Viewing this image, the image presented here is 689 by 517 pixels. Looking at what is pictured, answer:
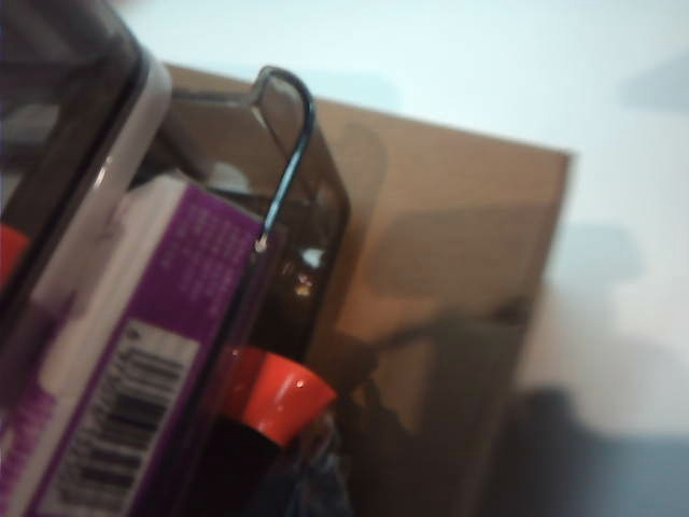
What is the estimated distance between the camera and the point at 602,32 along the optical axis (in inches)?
10.54

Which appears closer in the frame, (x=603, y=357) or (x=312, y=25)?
(x=603, y=357)

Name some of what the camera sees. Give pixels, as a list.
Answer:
- red-orange knob (275,396)

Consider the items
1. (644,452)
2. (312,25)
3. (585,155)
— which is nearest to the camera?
(644,452)

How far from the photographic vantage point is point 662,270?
206mm

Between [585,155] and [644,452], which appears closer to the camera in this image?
[644,452]

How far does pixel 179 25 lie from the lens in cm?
35.8

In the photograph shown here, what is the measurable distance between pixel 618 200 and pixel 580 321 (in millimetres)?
61

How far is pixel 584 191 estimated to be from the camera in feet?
0.755

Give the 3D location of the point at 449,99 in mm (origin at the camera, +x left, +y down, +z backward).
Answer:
(-53, -89, -274)

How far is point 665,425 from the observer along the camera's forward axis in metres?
0.182

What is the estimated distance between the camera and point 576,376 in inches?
7.76

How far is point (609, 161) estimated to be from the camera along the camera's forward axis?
0.233m

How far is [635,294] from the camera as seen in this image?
0.672 ft

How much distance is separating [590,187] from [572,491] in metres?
0.132

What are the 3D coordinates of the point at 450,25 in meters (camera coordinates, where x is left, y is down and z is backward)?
(-0.059, -0.142, -0.297)

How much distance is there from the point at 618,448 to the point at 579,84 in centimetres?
17.9

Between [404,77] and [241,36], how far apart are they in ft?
0.414
